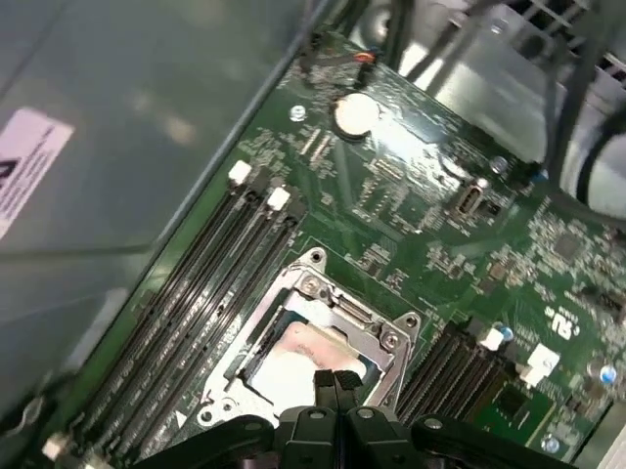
| distance to the cpu cover seen at (342, 311) minus distance to the spot at pixel (159, 181) (inches) | 1.5 |
| the spot at pixel (126, 378) → the cpu cover seen at (342, 311) length (inches) | 4.3 |
| est. distance the spot at pixel (159, 181) to the spot at pixel (550, 38) (inches) | 8.0 |
| the spot at pixel (126, 378) distance from viewpoint (inches) | 7.3 |
| sensor-to-spot at pixel (550, 38) distance (inches) | 7.7 |
